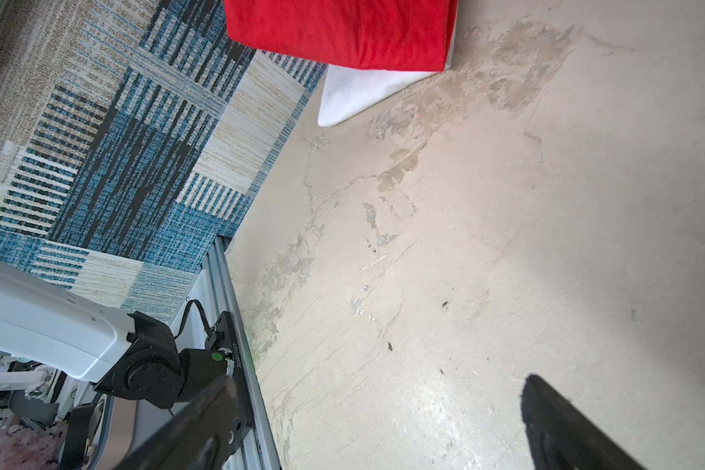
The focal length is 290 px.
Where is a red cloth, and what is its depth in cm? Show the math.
Pixel: (361, 17)
Edges: (226, 18), (454, 18)
Apparent size = 454 - 226 = 228 px
True size ≈ 24.2 cm
Distance = focal length * true size / apparent size = 290 * 24.2 / 228 = 30.8 cm
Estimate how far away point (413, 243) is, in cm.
28.4
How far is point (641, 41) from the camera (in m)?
0.21
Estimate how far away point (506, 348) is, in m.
0.20
